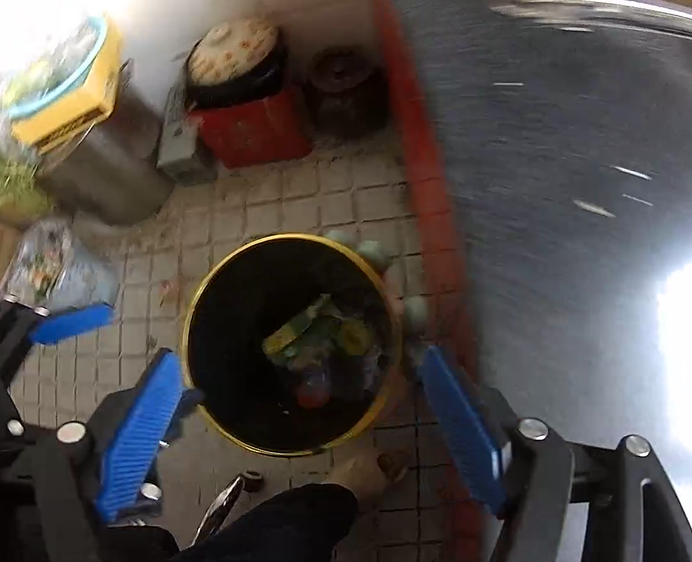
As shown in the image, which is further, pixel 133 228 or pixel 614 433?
pixel 133 228

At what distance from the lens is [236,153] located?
989 millimetres

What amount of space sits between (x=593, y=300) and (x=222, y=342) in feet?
1.550

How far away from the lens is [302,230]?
39.37 inches

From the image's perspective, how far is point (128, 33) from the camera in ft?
2.484

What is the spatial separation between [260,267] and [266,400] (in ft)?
0.749

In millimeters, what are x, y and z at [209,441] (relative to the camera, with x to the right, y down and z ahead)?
(-330, 408, 885)

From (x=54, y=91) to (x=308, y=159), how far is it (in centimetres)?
68.4

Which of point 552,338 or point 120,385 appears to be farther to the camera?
point 120,385

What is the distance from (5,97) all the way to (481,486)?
0.986 meters

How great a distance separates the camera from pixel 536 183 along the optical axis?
0.470 feet

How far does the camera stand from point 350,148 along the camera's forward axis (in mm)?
1033

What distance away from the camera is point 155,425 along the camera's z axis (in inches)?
3.51

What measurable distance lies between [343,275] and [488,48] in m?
0.361

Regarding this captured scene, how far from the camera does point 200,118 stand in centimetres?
82.9

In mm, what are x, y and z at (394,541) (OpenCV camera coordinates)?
(130, 617, 776)

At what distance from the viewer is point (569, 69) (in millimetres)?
152

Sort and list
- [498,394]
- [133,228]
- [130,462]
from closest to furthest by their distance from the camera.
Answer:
[130,462] → [498,394] → [133,228]

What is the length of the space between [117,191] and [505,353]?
3.502 ft

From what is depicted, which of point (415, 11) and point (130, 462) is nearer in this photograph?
point (130, 462)

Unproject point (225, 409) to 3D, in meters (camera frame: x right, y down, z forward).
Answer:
(-0.147, 0.162, 0.455)

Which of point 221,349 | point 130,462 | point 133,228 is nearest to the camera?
point 130,462

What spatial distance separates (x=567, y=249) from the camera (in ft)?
0.444
